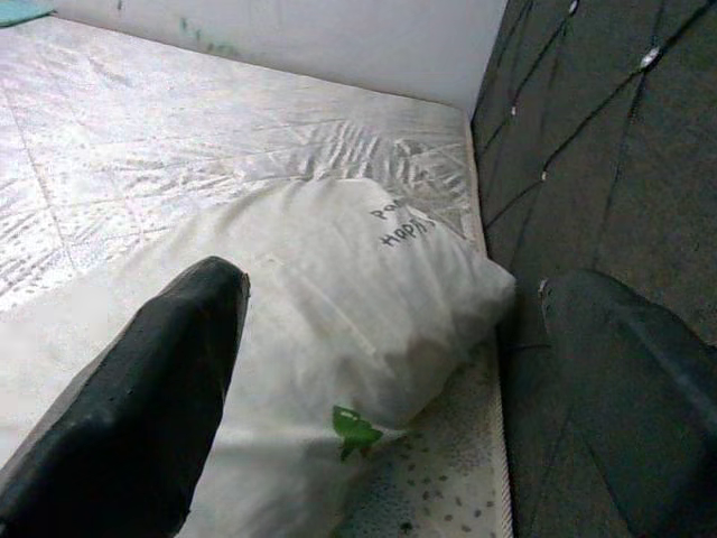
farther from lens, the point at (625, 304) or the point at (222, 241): the point at (222, 241)
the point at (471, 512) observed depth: 439 mm
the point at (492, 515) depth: 441 mm
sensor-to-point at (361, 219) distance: 519 mm
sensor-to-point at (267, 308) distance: 374 mm
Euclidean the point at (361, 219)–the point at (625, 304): 446 mm
